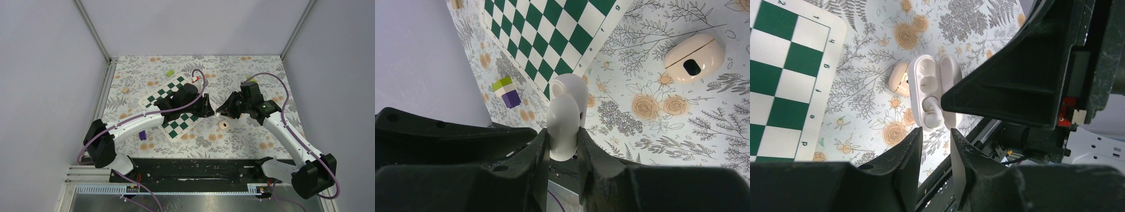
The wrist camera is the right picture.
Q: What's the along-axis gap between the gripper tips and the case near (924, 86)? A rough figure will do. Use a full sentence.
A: For the fingertips to be even with the case near (924, 86), the arm must advance 4 cm.
